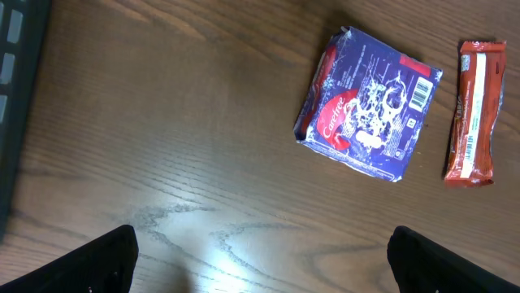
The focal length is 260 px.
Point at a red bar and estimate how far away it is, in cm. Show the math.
Position in the image: (473, 110)
Endpoints: (467, 186), (484, 41)
Span in the image = sqrt((484 - 467)^2 + (186 - 41)^2) = 146 px
Actual span: about 18.0 cm
Depth = focal length * actual span / span in the image = 260 * 18.0 / 146 = 32.1 cm
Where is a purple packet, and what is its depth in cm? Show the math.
Position in the image: (370, 106)
Endpoints: (343, 163), (390, 46)
Span in the image = sqrt((390 - 343)^2 + (163 - 46)^2) = 126 px
Actual span: about 12.6 cm
Depth = focal length * actual span / span in the image = 260 * 12.6 / 126 = 26.0 cm
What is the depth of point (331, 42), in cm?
27.5
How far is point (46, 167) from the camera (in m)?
0.285
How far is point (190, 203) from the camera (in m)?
0.309
